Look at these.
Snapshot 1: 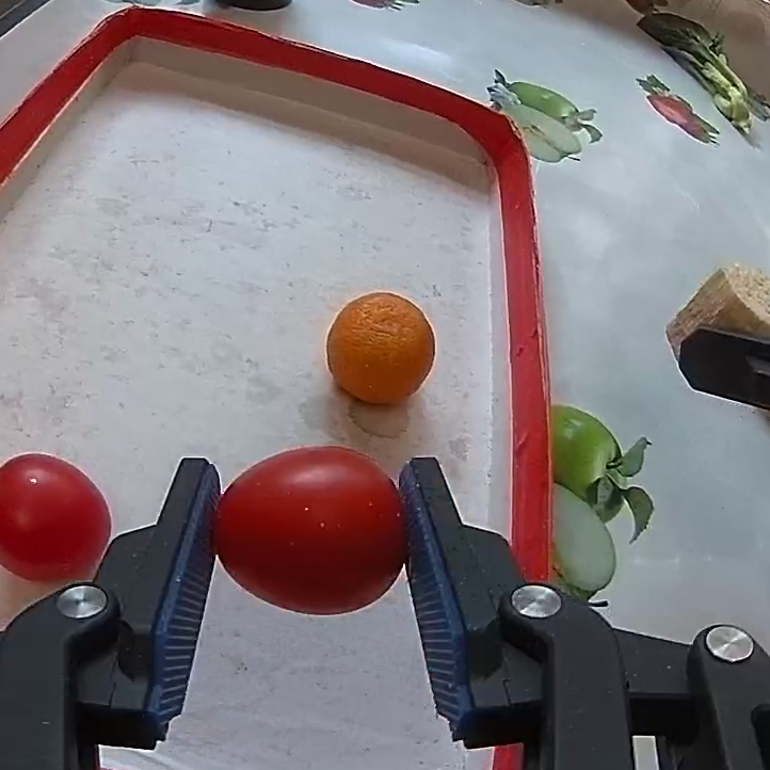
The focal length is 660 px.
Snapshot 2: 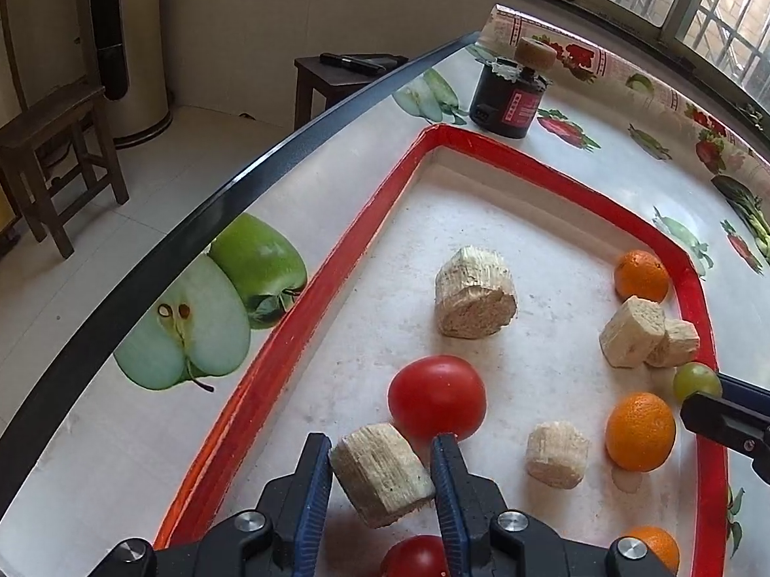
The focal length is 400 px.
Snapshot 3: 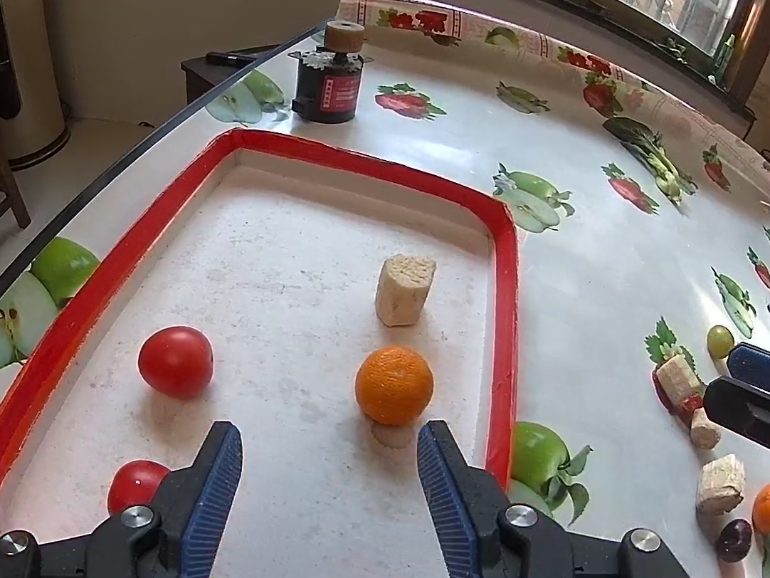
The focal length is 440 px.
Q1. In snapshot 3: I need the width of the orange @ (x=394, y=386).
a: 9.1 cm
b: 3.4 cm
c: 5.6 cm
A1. b

